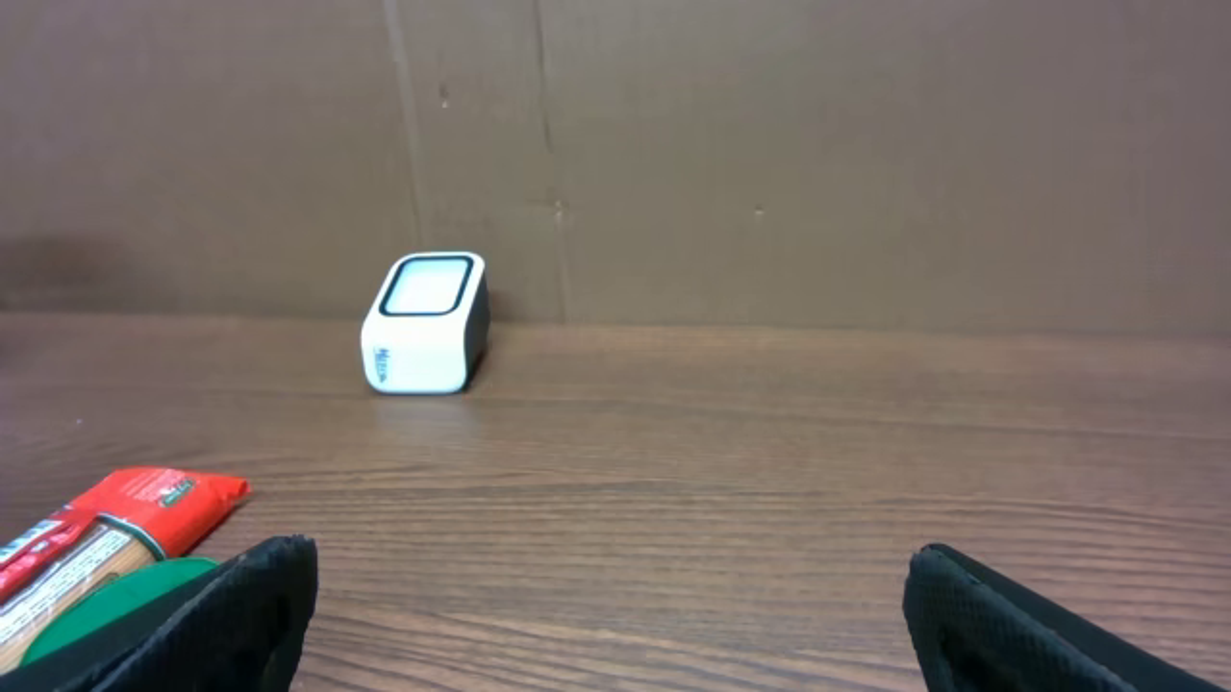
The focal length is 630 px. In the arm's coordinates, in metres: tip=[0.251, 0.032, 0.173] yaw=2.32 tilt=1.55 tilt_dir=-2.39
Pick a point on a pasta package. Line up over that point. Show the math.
Pasta package: pixel (135, 521)
Where the gripper would land: below the picture
Offset right in the picture ≈ -0.276 m
Offset up in the picture ≈ 0.195 m
Picture right, in the arm's axes = (cos(yaw), sin(yaw)) = (cos(2.32), sin(2.32)) = (-0.681, 0.732)
Picture up, in the arm's axes = (-sin(yaw), cos(yaw)) = (-0.732, -0.681)
Move = offset right * picture right + offset up * picture up = -0.276 * (-0.681, 0.732) + 0.195 * (-0.732, -0.681) = (0.045, -0.335) m
New position = tip + move = (0.251, 0.032) + (0.045, -0.335) = (0.296, -0.303) m
Length of the move = sqrt(0.045^2 + (-0.335)^2) = 0.338 m
Lined up before moving (within 0.02 m)? 0.338 >= 0.02, so no
